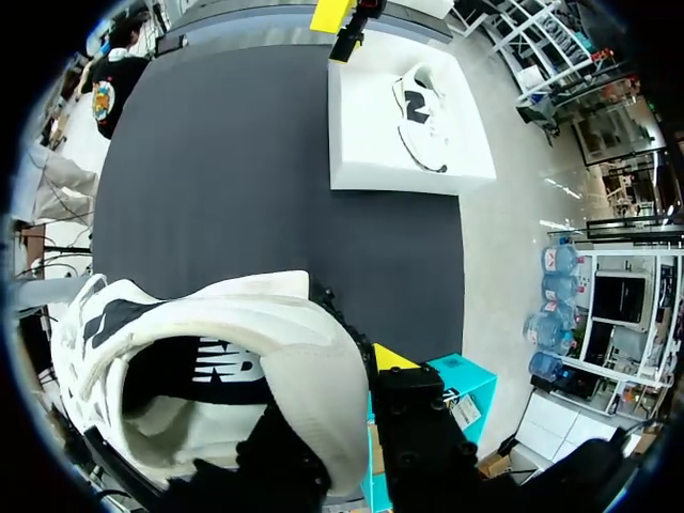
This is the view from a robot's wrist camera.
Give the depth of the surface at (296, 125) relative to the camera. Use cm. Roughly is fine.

40 centimeters

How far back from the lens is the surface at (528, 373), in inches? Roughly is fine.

69 inches

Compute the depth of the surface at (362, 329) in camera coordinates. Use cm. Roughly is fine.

44 centimeters

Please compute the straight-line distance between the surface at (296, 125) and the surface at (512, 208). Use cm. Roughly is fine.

190 centimeters

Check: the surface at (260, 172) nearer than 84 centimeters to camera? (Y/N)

Y

